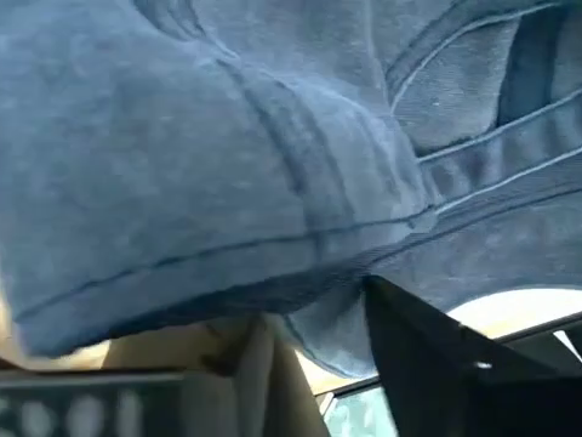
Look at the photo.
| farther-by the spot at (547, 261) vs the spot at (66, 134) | 0.08 meters. |
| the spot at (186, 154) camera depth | 0.07 meters. |
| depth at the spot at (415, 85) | 0.11 meters. |
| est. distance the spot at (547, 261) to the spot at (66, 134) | 0.16 meters. |
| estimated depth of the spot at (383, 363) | 0.09 meters. |
